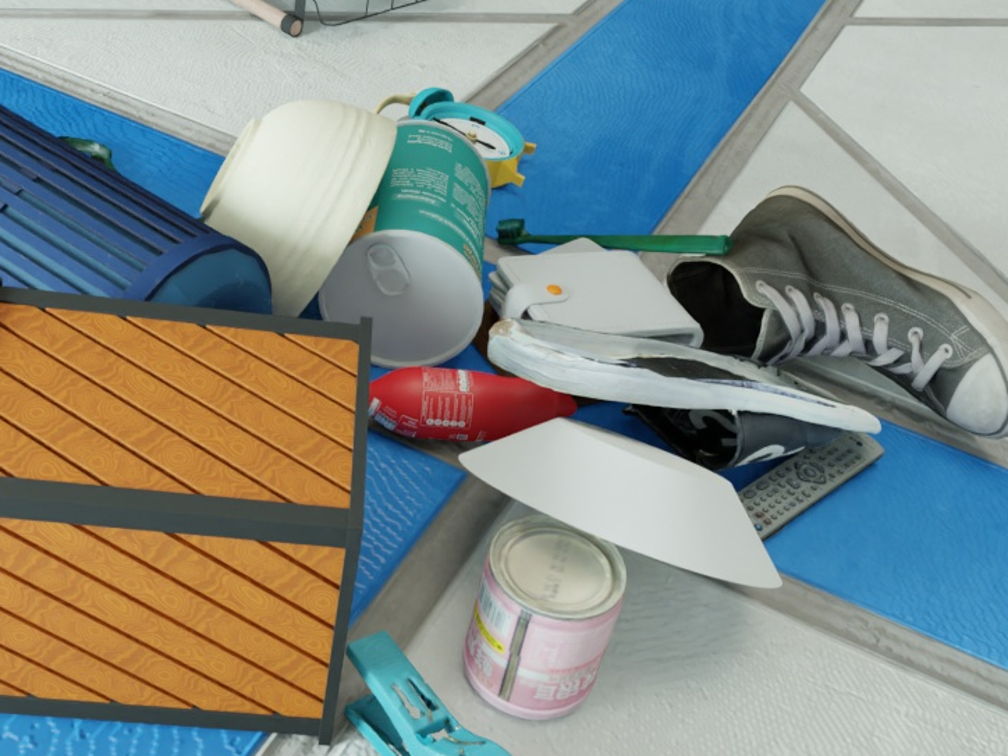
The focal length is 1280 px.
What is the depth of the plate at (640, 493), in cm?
65.1
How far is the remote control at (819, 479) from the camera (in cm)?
76.4
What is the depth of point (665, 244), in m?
0.861
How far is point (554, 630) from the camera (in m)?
0.574
